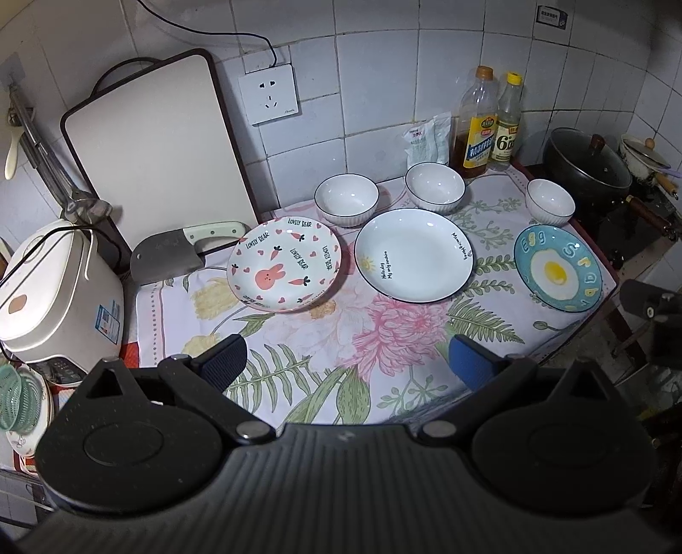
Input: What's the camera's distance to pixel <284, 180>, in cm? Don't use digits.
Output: sixty-one centimetres
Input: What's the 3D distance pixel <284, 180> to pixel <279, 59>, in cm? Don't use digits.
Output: twenty-five centimetres
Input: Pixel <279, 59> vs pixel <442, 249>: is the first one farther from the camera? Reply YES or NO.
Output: NO
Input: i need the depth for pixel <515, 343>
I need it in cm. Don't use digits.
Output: forty-four centimetres
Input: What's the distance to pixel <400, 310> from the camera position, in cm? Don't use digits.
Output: fifty centimetres
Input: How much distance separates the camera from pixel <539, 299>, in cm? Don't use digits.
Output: forty-eight centimetres
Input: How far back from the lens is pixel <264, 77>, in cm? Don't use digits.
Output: forty-three centimetres
